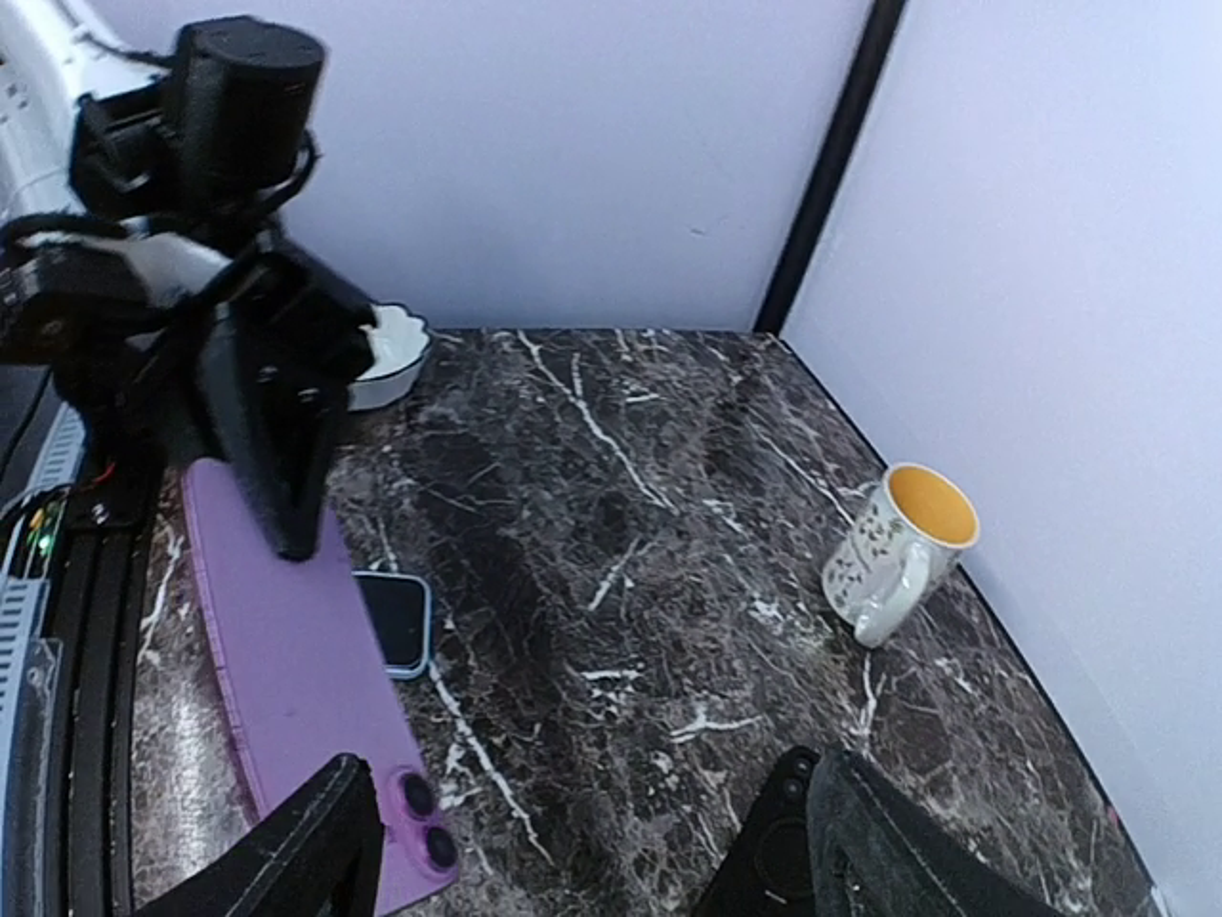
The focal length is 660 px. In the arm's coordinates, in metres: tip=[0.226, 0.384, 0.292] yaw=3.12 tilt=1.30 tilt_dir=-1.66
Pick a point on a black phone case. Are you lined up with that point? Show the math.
Black phone case: at (760, 879)
Going straight down, the gripper lands: below the picture
Offset right in the picture ≈ 0.164 m
Offset up in the picture ≈ 0.044 m
Picture right, in the arm's axes = (cos(yaw), sin(yaw)) = (cos(3.12), sin(3.12)) = (-1.000, 0.022)
Picture up, in the arm's axes = (-sin(yaw), cos(yaw)) = (-0.022, -1.000)
Move = offset right × picture right + offset up × picture up = 0.164 × (-1.000, 0.022) + 0.044 × (-0.022, -1.000) = (-0.165, -0.040) m
Goal = tip + move = (0.226, 0.384) + (-0.165, -0.040) = (0.061, 0.344) m
Length of the move = √((-0.165)² + (-0.040)²) = 0.170 m
Lined up (within 0.02 m)? 0.170 ≥ 0.02, so no
